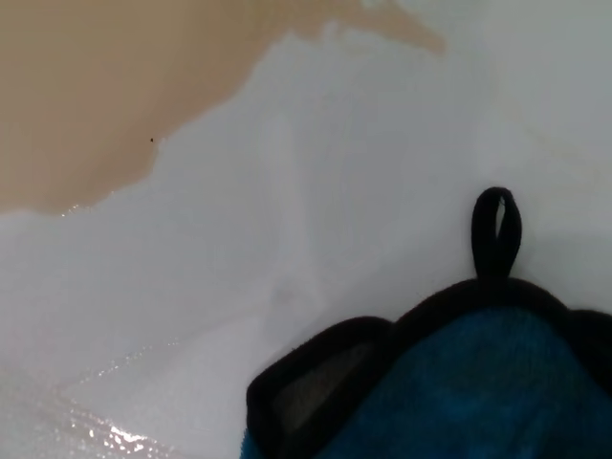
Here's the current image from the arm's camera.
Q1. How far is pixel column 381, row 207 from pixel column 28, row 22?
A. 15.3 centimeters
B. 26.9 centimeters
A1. A

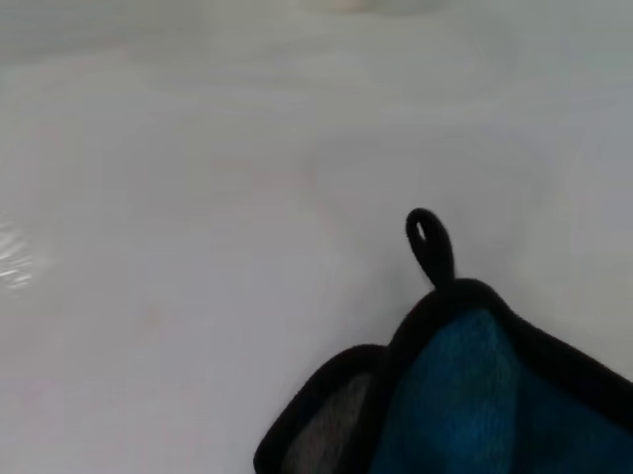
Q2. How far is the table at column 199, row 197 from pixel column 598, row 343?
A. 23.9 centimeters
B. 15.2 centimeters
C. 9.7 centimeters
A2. B

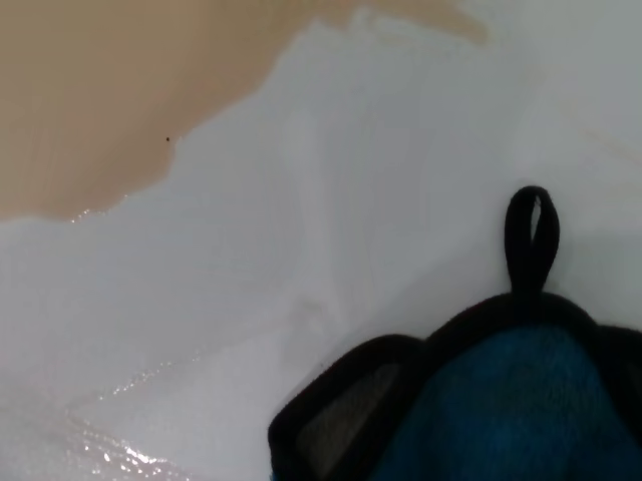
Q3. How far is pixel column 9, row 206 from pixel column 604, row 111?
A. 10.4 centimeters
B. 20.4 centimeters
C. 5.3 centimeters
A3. B

